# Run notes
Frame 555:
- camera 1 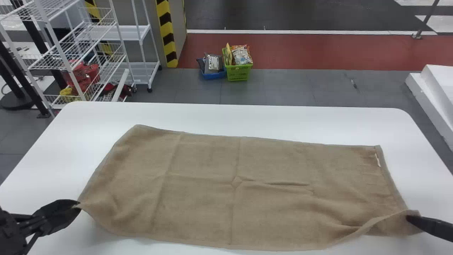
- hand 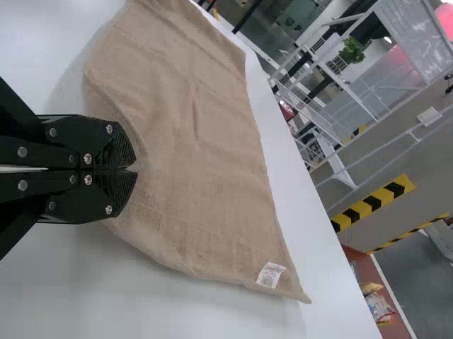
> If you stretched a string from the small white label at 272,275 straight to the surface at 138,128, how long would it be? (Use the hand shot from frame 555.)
23.2 centimetres
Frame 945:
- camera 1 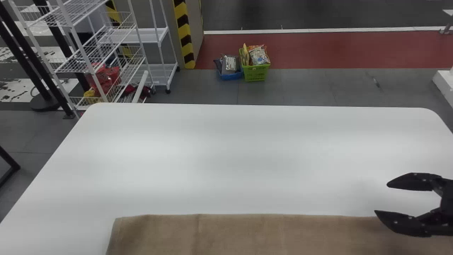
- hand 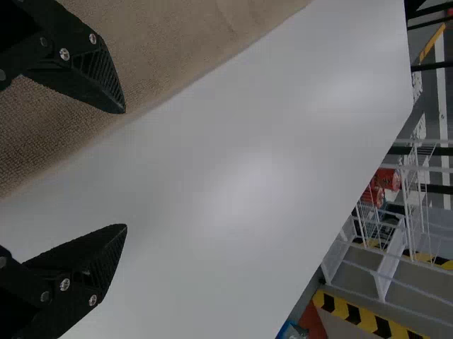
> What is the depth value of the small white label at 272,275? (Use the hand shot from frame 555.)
32.3 centimetres
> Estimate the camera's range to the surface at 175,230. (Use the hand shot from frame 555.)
27.3 centimetres
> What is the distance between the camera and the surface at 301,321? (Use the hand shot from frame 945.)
206.7 centimetres
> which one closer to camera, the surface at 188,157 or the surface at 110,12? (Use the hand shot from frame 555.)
The surface at 188,157
